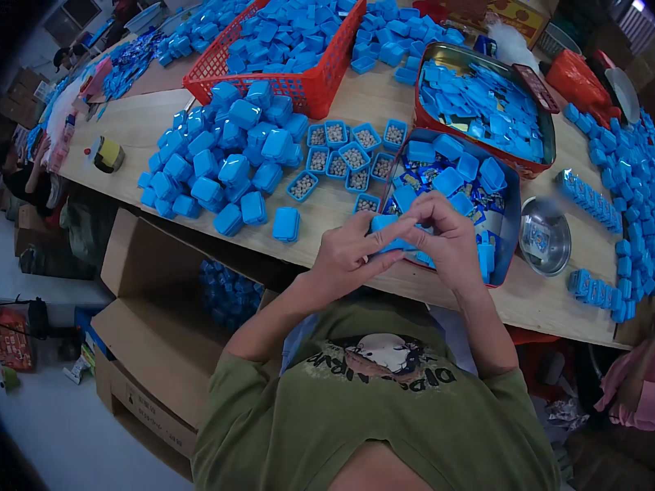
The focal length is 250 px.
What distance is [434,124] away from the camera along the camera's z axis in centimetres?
40.7

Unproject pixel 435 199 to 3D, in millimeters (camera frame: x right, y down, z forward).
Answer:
(116, -51, 250)

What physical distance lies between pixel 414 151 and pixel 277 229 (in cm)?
30.1

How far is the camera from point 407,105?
478 millimetres

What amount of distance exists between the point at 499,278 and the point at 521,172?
25.5 cm

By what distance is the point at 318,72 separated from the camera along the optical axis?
37.8 cm

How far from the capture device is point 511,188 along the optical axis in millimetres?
402

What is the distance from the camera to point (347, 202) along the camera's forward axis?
47.9 centimetres

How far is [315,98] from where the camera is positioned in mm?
447

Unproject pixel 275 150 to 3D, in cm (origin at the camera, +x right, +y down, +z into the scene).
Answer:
(-9.4, -16.8, 41.8)

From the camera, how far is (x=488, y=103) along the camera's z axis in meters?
0.44

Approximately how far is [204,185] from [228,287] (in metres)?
0.80

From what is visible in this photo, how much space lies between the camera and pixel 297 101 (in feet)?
1.65

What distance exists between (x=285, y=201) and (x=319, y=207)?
0.228 ft

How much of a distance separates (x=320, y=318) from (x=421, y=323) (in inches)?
7.78

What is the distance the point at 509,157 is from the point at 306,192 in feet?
1.38

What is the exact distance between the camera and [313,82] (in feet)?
1.32

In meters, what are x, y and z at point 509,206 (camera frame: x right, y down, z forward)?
(0.369, -0.084, 0.412)
